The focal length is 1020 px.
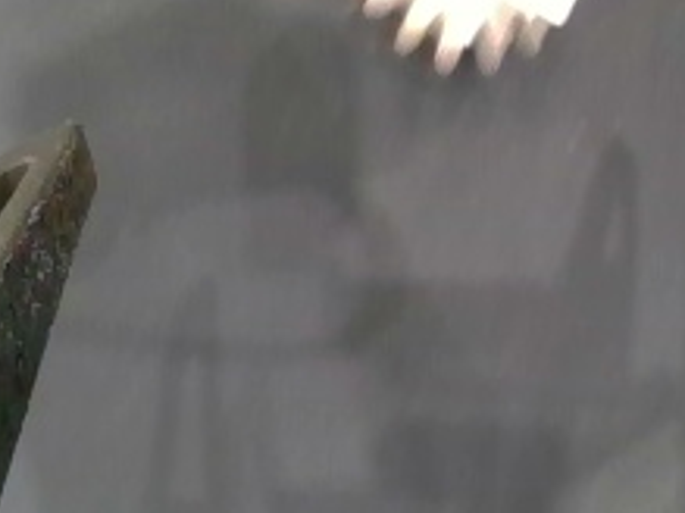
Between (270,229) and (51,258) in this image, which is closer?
(51,258)

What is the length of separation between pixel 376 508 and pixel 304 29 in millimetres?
101

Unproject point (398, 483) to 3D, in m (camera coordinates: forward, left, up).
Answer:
(0.219, -0.012, -0.048)

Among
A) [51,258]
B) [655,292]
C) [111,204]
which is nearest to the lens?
[51,258]

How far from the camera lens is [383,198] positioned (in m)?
0.21

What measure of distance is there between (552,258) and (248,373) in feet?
0.22

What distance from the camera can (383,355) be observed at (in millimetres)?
213

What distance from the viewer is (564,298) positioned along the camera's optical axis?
21.7cm

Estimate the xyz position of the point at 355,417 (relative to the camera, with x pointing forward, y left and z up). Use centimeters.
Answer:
(21.5, -0.3, -3.3)

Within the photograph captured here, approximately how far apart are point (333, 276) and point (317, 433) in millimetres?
33

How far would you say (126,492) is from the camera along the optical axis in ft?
0.69

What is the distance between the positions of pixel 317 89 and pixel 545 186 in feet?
0.17

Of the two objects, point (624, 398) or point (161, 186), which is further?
point (624, 398)

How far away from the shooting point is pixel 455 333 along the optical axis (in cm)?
21.5

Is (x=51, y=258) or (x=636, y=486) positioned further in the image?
(x=636, y=486)

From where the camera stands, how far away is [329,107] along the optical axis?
0.20 meters

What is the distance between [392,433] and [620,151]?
77 mm

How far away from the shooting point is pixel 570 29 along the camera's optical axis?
0.20 metres

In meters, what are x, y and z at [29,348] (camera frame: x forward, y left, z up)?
(0.114, 0.034, -0.010)

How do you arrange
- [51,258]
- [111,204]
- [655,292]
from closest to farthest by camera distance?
[51,258] → [111,204] → [655,292]

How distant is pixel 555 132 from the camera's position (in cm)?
20.9

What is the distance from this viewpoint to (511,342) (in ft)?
0.71
